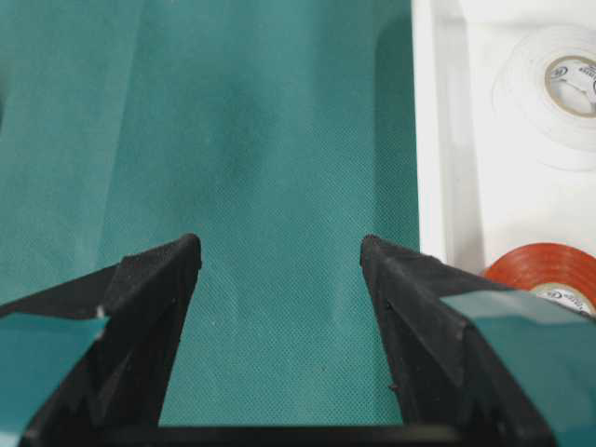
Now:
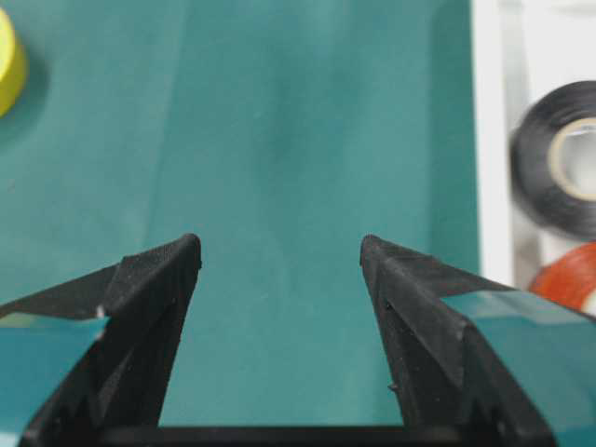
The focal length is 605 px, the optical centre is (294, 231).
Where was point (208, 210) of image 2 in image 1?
[157, 240]
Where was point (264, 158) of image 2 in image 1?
[212, 186]
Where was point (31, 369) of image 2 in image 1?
on the gripper
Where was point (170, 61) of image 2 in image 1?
[117, 95]
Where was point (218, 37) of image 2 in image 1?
[163, 69]
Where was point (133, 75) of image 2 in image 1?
[81, 110]
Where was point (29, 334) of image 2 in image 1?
on the gripper
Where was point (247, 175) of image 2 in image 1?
[195, 204]
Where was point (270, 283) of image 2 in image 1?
[220, 309]
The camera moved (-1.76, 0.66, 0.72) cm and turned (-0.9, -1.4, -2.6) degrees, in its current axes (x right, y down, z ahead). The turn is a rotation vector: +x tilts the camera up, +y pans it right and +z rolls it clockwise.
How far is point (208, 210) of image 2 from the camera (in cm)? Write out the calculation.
Same point in image 1: (157, 240)
Lens distortion: small
With the camera's turn undone = (157, 240) rotated by (0.9, 1.4, 2.6) degrees = (172, 225)
Shift in x = 172 − 208 = -36 px
Pixels from centre = 172 − 294 = -122 px
Depth = (focal length × move right − pixels from centre × move ahead) / shift = (605 × (-1.76) − (-122) × 0.72) / (-36) = (-1064.8 − (-87.84)) / (-36) = -976.96 / (-36) = 27.1 cm
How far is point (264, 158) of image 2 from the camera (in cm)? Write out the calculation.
Same point in image 1: (212, 186)
Lens distortion: small
With the camera's turn undone = (212, 186) rotated by (0.9, 1.4, 2.6) degrees = (229, 173)
Shift in x = 229 − 264 = -35 px
Pixels from centre = 229 − 294 = -65 px
Depth = (focal length × move right − pixels from centre × move ahead) / shift = (605 × (-1.76) − (-65) × 0.72) / (-35) = (-1064.8 − (-46.8)) / (-35) = -1018 / (-35) = 29.1 cm
